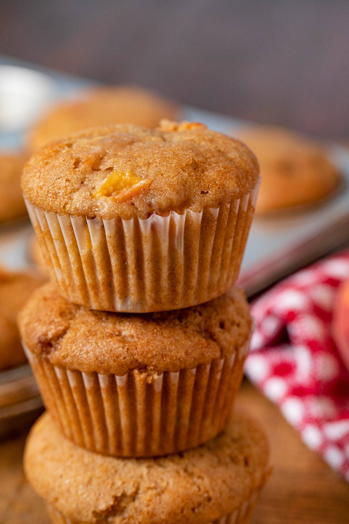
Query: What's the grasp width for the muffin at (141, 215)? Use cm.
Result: 6.6 cm.
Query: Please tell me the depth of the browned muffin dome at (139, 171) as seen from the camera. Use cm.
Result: 25.3 cm.
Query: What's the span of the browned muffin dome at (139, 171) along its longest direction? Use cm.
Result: 7.0 cm.
